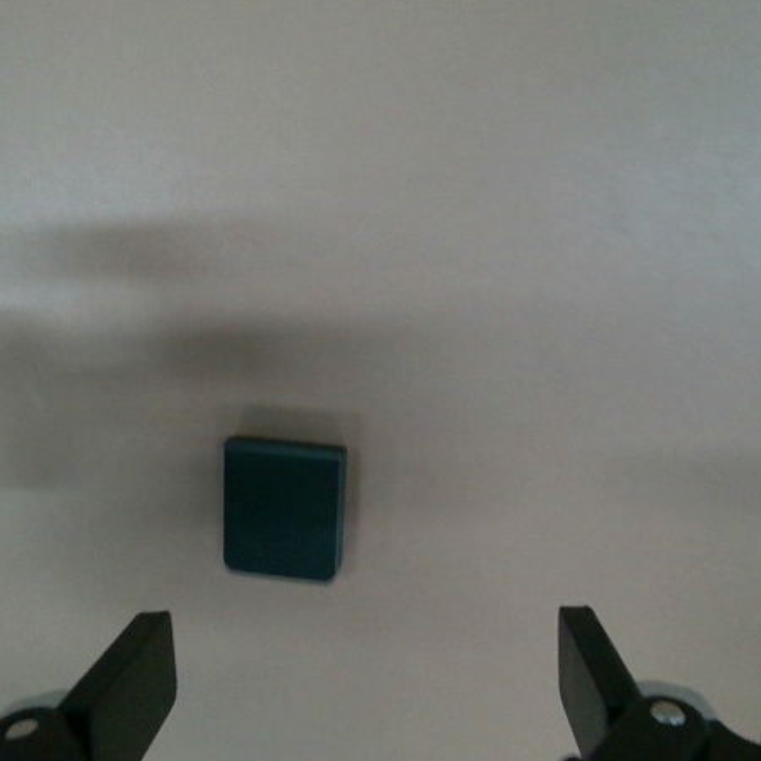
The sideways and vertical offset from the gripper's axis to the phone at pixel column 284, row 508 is 59mm to the left and 36mm down.
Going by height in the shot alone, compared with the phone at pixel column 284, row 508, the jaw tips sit lower.
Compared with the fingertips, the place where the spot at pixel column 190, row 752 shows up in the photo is lower.
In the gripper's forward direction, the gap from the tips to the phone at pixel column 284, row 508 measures 208mm.
